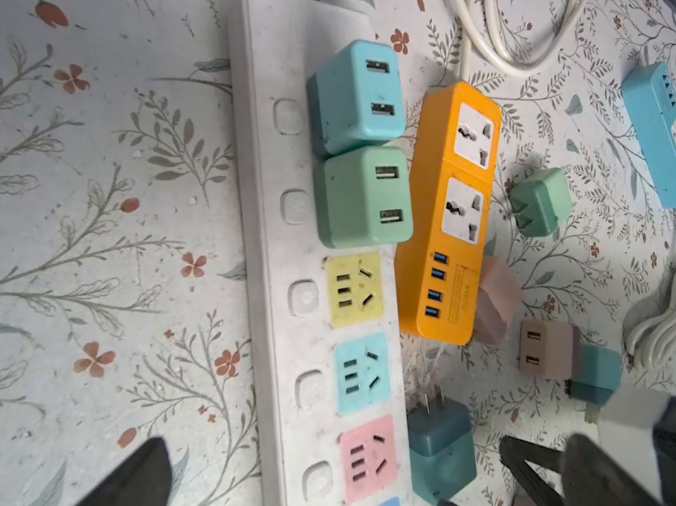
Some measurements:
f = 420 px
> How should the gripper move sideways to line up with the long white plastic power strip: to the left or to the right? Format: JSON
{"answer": "left"}
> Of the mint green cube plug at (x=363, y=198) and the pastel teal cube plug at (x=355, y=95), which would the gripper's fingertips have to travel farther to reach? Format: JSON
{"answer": "pastel teal cube plug"}
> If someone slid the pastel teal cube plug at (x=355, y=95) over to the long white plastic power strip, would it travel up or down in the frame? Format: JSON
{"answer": "down"}
